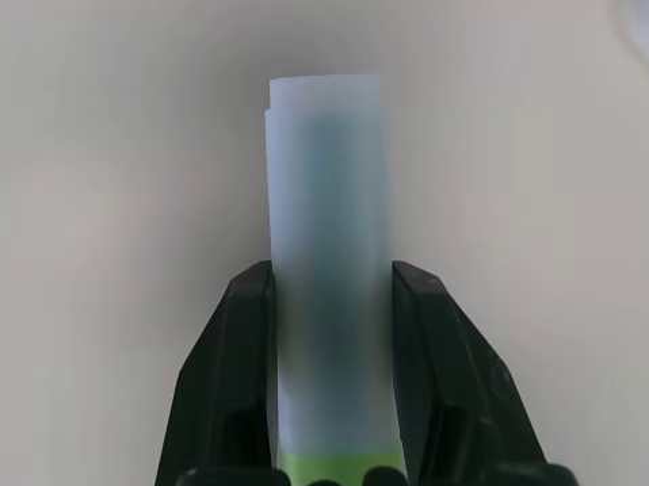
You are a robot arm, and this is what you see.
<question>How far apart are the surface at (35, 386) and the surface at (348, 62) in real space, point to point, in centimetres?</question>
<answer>About 12.8 centimetres</answer>
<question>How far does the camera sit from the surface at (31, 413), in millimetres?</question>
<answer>About 149 millimetres</answer>
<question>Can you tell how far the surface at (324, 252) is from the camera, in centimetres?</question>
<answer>About 10.7 centimetres</answer>
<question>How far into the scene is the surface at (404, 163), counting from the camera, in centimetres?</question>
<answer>About 14.7 centimetres</answer>
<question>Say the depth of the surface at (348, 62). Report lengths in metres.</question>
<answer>About 0.146 metres</answer>
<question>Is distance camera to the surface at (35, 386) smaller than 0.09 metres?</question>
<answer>No</answer>
